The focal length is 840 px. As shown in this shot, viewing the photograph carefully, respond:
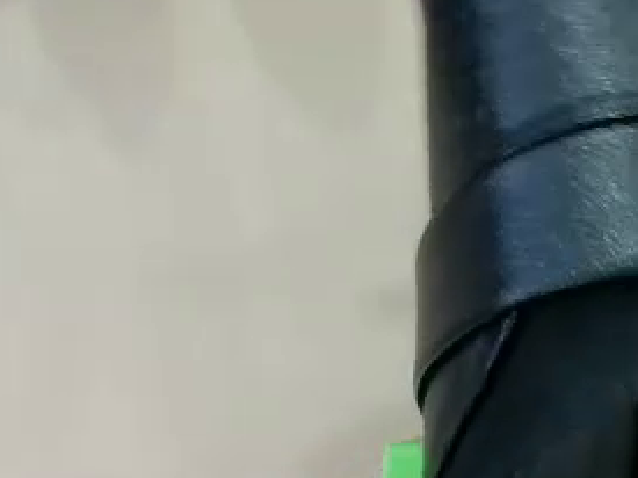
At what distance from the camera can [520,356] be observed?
4.03 inches

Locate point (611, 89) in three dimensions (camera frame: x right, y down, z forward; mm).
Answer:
(40, -21, 110)

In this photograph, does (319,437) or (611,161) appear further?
(319,437)

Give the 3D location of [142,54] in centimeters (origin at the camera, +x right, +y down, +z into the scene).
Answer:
(-9.1, -9.3, 41.8)

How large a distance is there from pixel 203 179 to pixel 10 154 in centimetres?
10.7

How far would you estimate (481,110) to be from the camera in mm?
121

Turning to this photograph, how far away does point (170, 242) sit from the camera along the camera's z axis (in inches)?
16.05

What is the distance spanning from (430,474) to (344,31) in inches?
12.89

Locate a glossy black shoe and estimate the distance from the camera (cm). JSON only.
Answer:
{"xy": [615, 40], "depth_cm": 11.3}

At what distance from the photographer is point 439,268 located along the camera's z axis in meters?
0.120

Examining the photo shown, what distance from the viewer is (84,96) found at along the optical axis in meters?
0.419

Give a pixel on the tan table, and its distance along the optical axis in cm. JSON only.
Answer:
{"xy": [107, 226], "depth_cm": 41.2}

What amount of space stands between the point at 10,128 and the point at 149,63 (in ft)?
0.270

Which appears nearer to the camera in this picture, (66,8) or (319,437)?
(319,437)

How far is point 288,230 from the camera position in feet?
1.319

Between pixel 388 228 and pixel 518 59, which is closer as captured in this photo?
pixel 518 59

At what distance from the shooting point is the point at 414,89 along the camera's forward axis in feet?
1.322

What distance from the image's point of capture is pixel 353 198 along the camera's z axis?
400 mm
